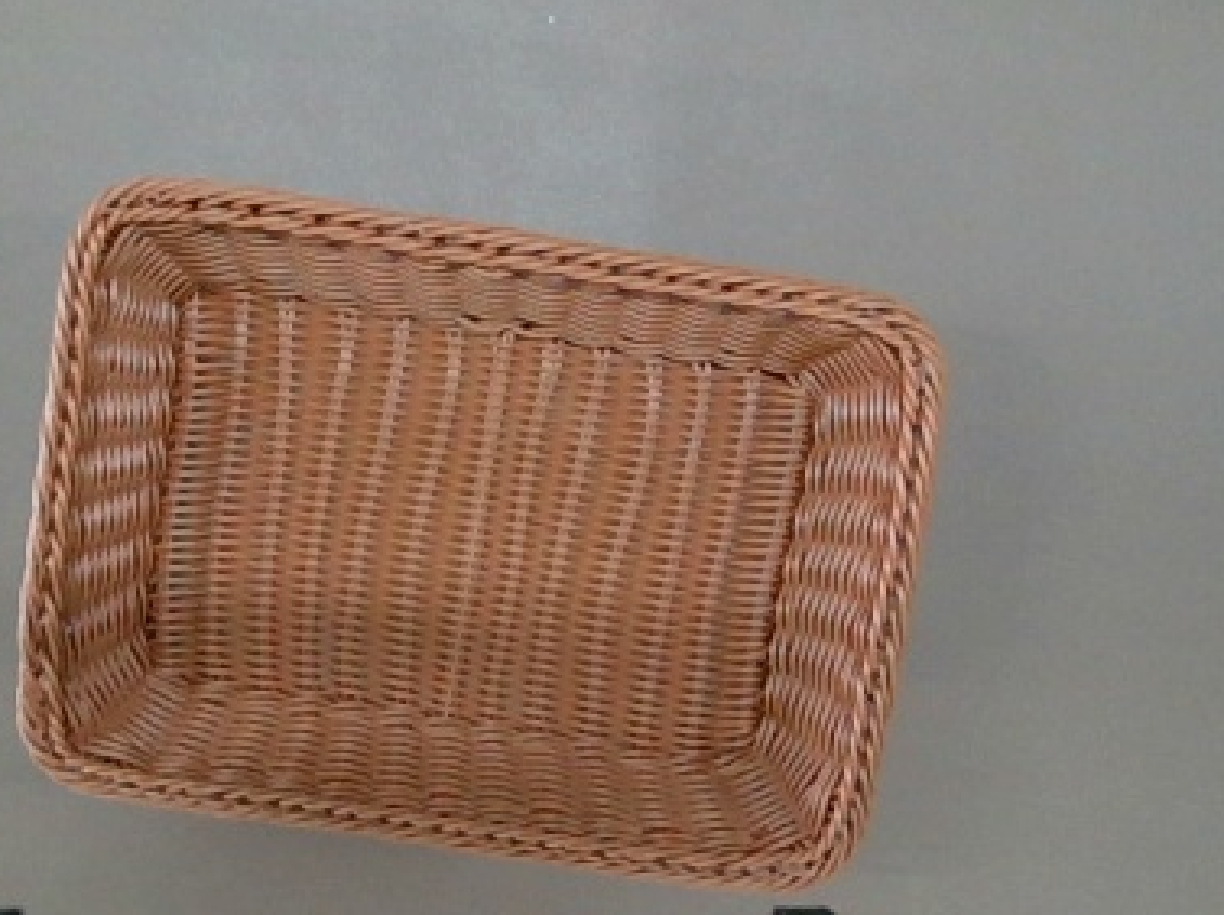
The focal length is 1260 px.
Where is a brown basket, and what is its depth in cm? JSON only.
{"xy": [452, 530], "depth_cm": 56.2}
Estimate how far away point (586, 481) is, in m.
0.56
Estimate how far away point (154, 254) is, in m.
0.50
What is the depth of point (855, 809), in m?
0.51
